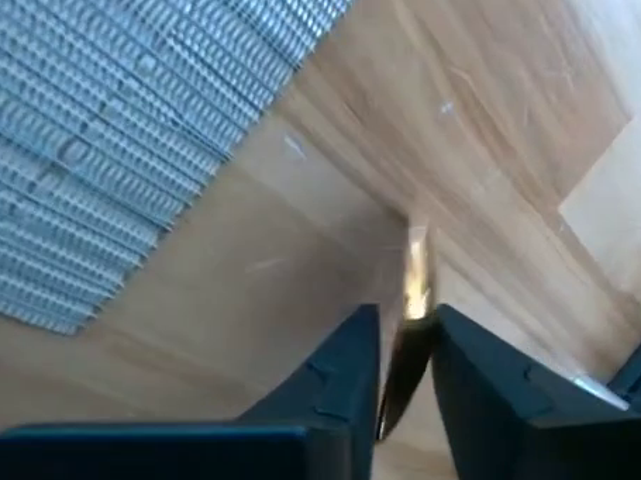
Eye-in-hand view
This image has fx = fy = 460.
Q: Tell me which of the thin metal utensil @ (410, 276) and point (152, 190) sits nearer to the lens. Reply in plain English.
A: The nearer one is point (152, 190).
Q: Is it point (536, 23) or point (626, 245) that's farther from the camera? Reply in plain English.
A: That would be point (626, 245).
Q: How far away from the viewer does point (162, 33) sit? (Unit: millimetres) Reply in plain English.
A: I'd estimate 75 millimetres.
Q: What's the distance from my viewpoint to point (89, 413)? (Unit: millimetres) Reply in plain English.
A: Roughly 93 millimetres from the viewpoint.
